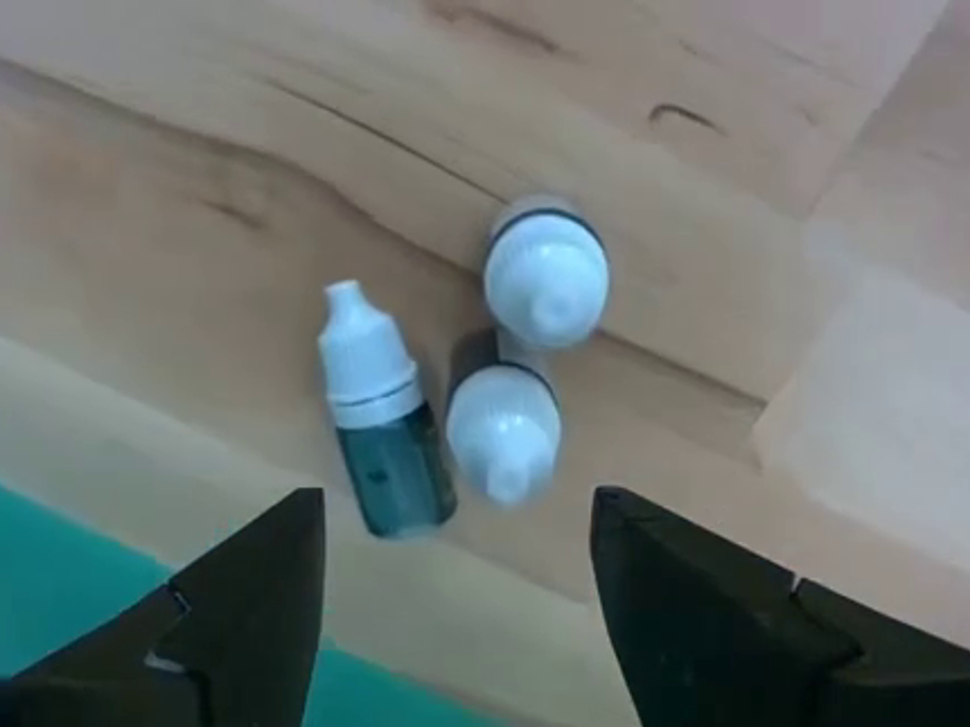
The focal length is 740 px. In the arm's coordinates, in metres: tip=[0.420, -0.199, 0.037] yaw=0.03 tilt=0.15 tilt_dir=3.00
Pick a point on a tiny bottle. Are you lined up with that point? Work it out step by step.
Tiny bottle: pixel (506, 427)
Going straight down, the gripper lands at: (475, 520)
Error right in the image ≈ 0.003 m
Error up in the image ≈ 0.015 m
Image right, in the arm's axes = (cos(yaw), sin(yaw)) = (cos(0.03), sin(0.03)) = (1.000, 0.030)
Image up, in the arm's axes = (-sin(yaw), cos(yaw)) = (-0.030, 1.000)
Move = error right × image right + error up × image up = 0.003 × (1.000, 0.030) + 0.015 × (-0.030, 1.000) = (0.003, 0.015) m
Goal = tip + move = (0.420, -0.199) + (0.003, 0.015) = (0.423, -0.184) m
Distance to move = √(0.003² + 0.015²) = 0.015 m
Lined up (within 0.02 m)? 0.015 < 0.02, so yes
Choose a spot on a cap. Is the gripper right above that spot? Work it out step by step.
Cap: pixel (371, 371)
Going straight down, the gripper lands at: (475, 520)
Error right in the image ≈ -0.021 m
Error up in the image ≈ 0.016 m
Image right, in the arm's axes = (cos(yaw), sin(yaw)) = (cos(0.03), sin(0.03)) = (1.000, 0.030)
Image up, in the arm's axes = (-sin(yaw), cos(yaw)) = (-0.030, 1.000)
Move = error right × image right + error up × image up = -0.021 × (1.000, 0.030) + 0.016 × (-0.030, 1.000) = (-0.021, 0.015) m
Goal = tip + move = (0.420, -0.199) + (-0.021, 0.015) = (0.399, -0.184) m
Distance to move = √((-0.021)² + 0.015²) = 0.026 m
Lined up (within 0.02 m)? 0.026 ≥ 0.02, so no
